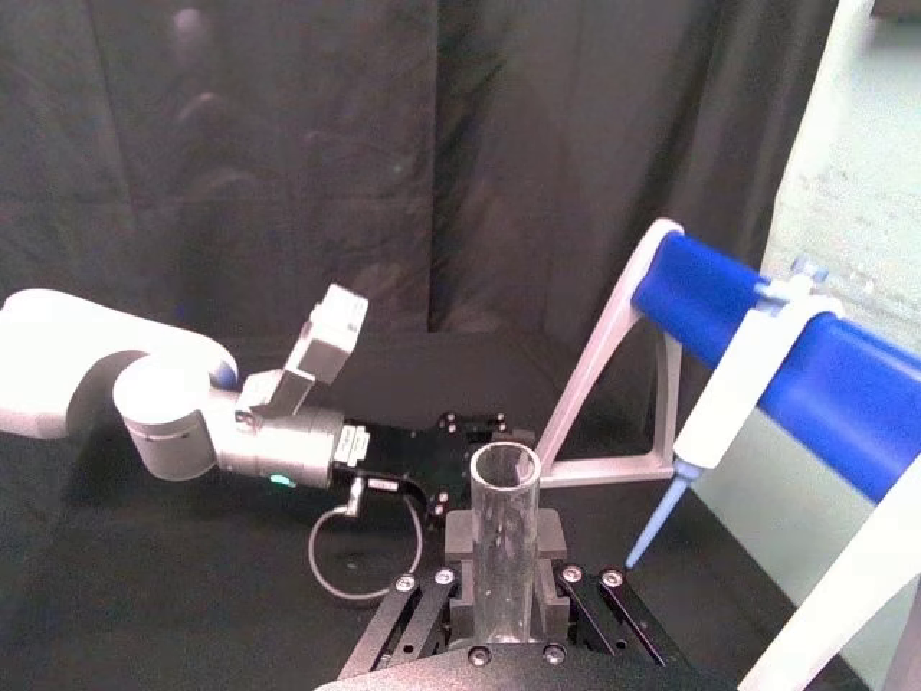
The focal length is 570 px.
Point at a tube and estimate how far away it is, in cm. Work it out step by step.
Position in the image: (504, 467)
Opposite edges: (474, 542), (536, 542)
Apparent size = 536 - 474 = 62 px
Actual size ≈ 1.5 cm
Depth = focal length * actual size / apparent size = 570 * 1.5 / 62 = 13.8 cm
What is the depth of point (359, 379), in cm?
73.4
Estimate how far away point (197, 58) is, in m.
0.633
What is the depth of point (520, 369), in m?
0.795
